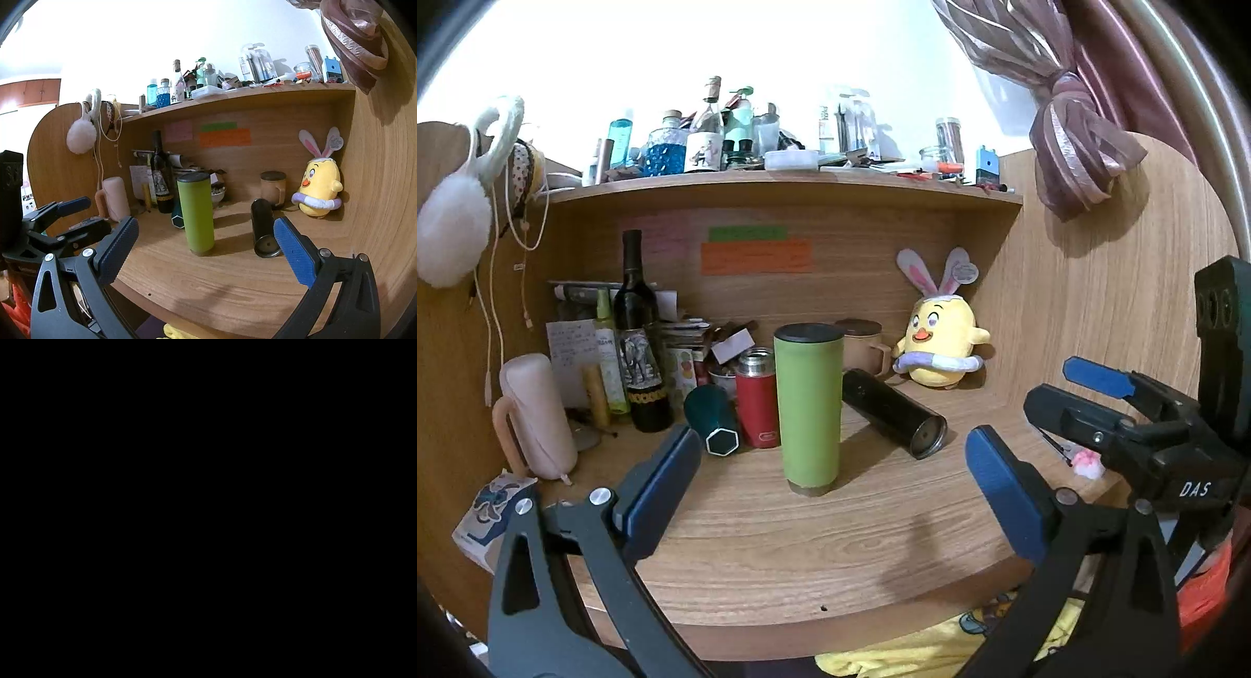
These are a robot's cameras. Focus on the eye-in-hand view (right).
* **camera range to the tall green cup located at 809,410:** 11 inches.
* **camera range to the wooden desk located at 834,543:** 10 inches.
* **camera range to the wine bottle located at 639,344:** 15 inches.
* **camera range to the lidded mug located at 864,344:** 22 inches.
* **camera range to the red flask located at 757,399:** 15 inches.
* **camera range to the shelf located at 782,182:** 14 inches.
